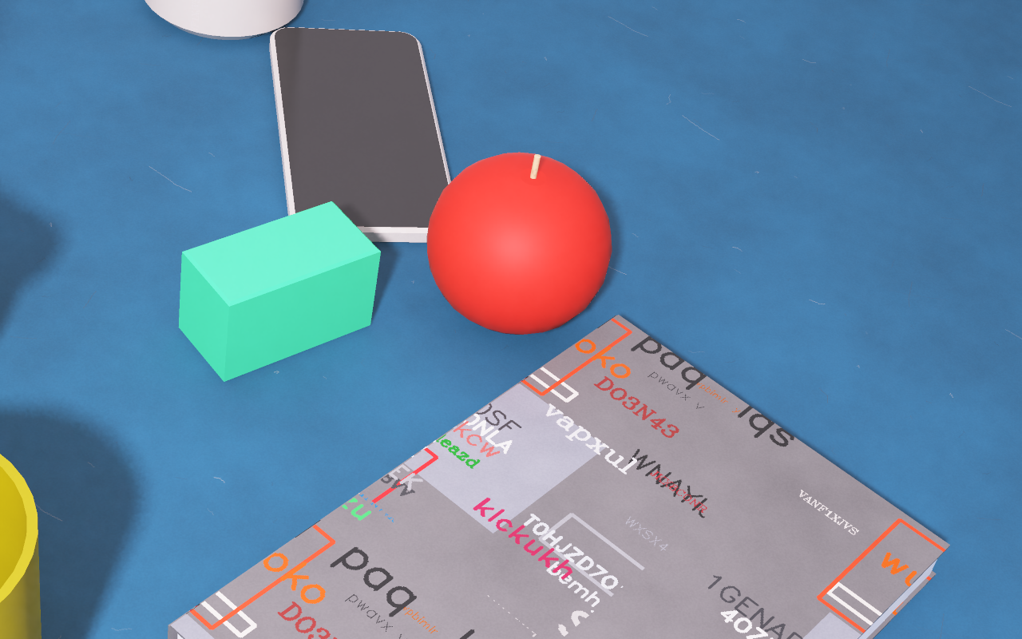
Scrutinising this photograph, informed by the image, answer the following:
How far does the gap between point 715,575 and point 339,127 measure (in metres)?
0.28

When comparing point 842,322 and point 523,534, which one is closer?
point 523,534

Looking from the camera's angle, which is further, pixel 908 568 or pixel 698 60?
pixel 698 60

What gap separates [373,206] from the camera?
0.76m

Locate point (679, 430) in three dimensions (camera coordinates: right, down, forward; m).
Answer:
(0.064, 0.042, 0.676)

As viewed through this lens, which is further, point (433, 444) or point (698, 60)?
point (698, 60)

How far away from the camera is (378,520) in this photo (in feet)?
2.04

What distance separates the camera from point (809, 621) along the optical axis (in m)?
0.62

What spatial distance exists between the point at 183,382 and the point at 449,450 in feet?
0.35

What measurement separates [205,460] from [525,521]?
0.392ft

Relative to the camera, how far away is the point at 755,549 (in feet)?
2.09

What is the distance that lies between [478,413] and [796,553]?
12.6cm

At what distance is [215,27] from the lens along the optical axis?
834 millimetres

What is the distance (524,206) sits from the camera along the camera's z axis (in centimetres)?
68.3

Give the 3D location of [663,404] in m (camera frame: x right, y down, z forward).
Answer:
(0.058, 0.032, 0.685)

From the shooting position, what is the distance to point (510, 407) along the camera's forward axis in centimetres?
67.1

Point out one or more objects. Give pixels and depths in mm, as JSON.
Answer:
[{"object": "phone", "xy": [358, 128], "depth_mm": 798}]

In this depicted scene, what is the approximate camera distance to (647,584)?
2.027 feet
